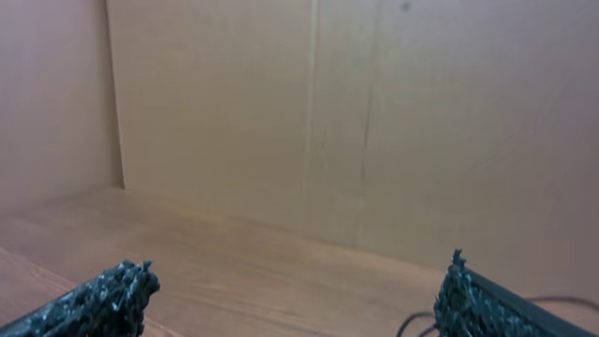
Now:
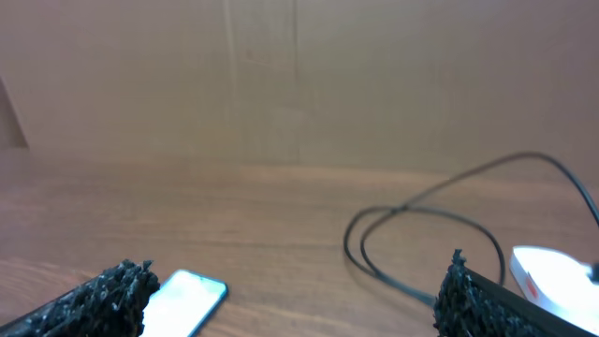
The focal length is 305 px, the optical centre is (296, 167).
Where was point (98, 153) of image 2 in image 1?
[178, 203]
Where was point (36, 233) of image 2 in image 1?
hidden
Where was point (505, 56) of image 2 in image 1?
[572, 184]
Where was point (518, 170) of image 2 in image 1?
[585, 298]
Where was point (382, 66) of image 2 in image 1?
[444, 175]
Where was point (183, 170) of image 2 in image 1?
[250, 236]
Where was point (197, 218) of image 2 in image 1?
[262, 292]
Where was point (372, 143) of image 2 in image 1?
[428, 241]
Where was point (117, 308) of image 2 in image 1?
on the gripper
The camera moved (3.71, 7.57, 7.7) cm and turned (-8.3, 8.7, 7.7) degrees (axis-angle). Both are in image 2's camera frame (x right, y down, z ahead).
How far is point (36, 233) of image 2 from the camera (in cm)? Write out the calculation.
In image 1: hidden, so can't triangulate
Estimated depth: about 46.9 cm
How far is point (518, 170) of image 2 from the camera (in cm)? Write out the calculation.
In image 1: (585, 298)
Lens distortion: small
Corrected for the turn = (585, 298) rotated by (8.3, -8.7, -7.7) degrees = (509, 206)
Disparity in y = 206 - 170 = 36 px
Pixels from centre = 206 - 167 = 39 px
Depth = (focal length * move down - pixels from centre * move ahead) / disparity = (305 * 7.57 - 39 * 7.7) / 36 = (2308.85 - 300.3) / 36 = 2008.55 / 36 = 55.8 cm
